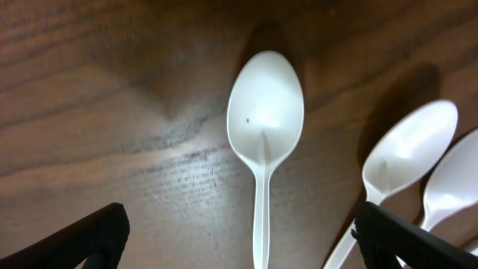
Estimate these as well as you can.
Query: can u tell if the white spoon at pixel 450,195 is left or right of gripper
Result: Right
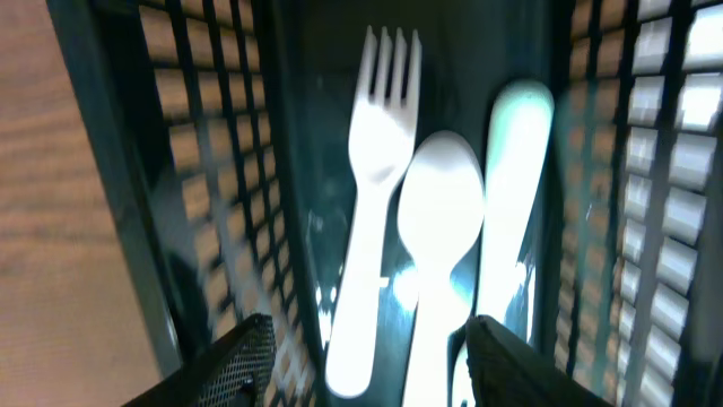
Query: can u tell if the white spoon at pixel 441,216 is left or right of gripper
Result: Right
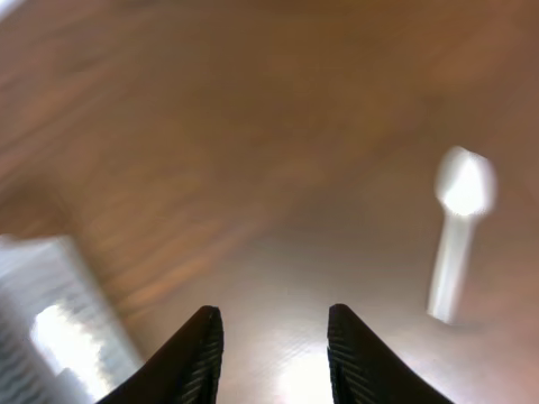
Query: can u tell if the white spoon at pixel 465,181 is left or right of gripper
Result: Right
